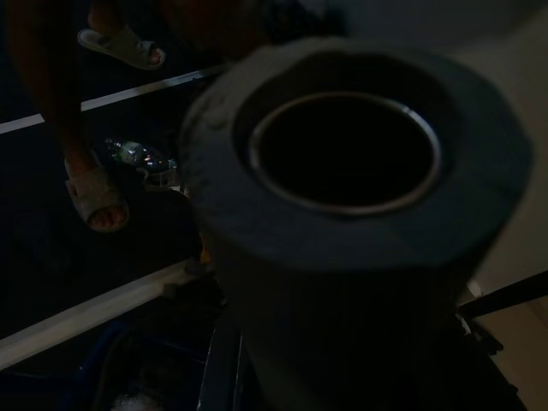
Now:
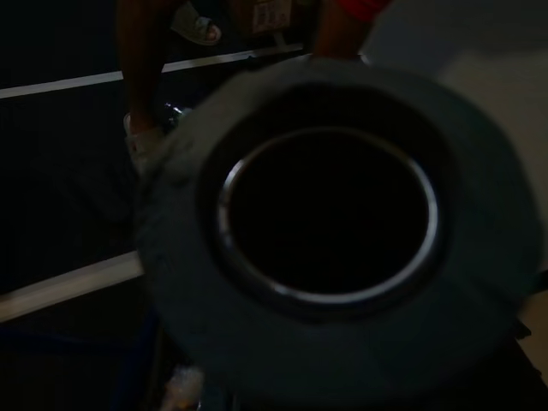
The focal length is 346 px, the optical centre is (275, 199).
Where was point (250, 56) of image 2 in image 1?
[195, 77]
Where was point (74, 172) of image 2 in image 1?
[14, 223]
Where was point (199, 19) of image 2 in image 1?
[140, 43]
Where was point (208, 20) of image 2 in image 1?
[150, 43]
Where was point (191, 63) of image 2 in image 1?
[136, 91]
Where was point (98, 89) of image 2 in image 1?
[39, 129]
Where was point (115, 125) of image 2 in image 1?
[57, 167]
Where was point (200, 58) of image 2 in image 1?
[145, 85]
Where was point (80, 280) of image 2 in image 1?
[24, 342]
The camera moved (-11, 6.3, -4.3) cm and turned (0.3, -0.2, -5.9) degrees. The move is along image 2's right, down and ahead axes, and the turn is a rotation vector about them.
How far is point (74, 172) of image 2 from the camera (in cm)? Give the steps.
Same point in image 1: (14, 223)
Lens distortion: small
Corrected for the turn = (14, 223) rotated by (-0.3, 0.2, 5.9) degrees = (15, 198)
Parallax in x = 15 - 74 = -59 px
Pixels from centre = 15 - 275 = -260 px
Depth = (focal length × move right - pixels from centre × move ahead) / parallax = (346 × (-11) - (-260) × (-4.3)) / (-59) = (-3806 - 1118) / (-59) = -4924 / (-59) = 83.5 cm
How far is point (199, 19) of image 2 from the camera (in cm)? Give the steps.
Same point in image 1: (140, 43)
Lens distortion: small
Corrected for the turn = (140, 43) rotated by (-0.3, 0.2, 5.9) degrees = (158, 32)
Parallax in x = 158 - 199 = -41 px
Pixels from centre = 158 - 275 = -117 px
Depth = (focal length × move right - pixels from centre × move ahead) / parallax = (346 × (-11) - (-117) × (-4.3)) / (-41) = (-3806 - 503.1) / (-41) = -4309.1 / (-41) = 105.1 cm
